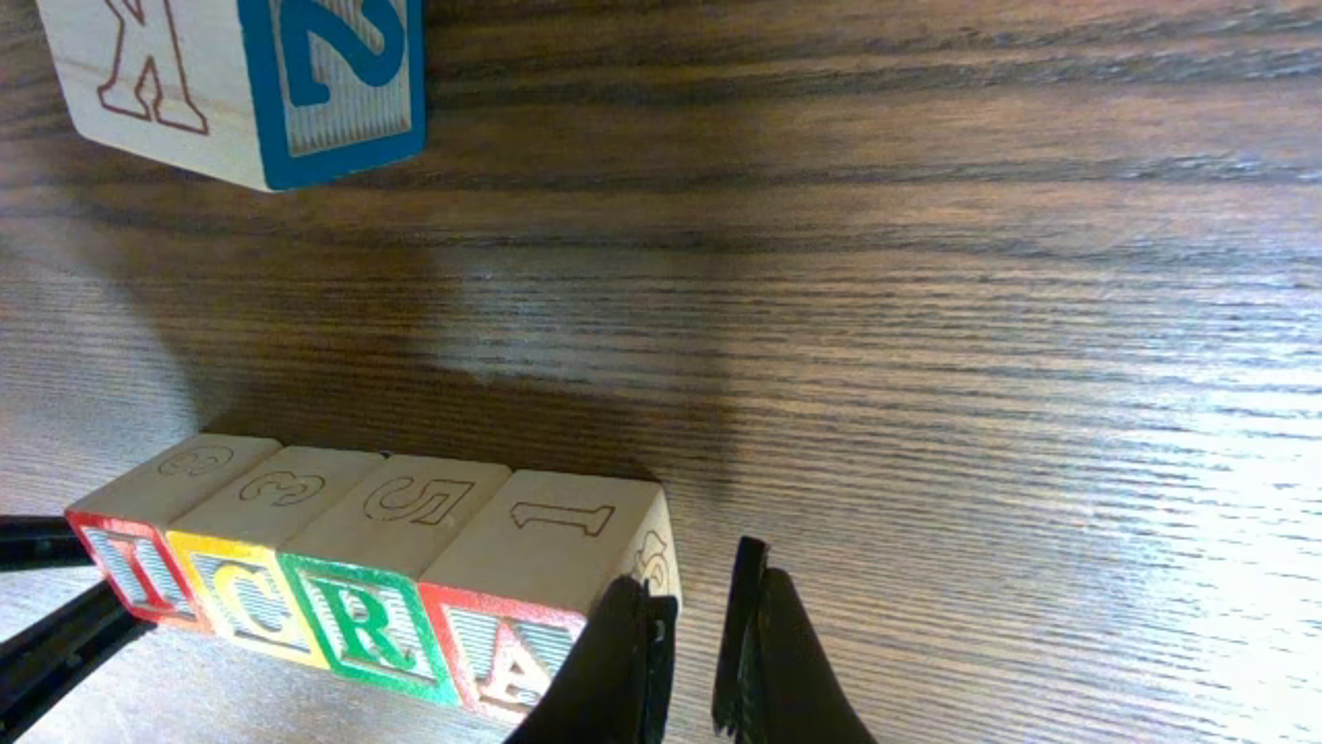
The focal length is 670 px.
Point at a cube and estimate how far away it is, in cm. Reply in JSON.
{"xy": [127, 513], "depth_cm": 13.0}
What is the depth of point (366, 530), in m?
0.12
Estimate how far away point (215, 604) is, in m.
0.13
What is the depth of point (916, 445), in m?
0.10
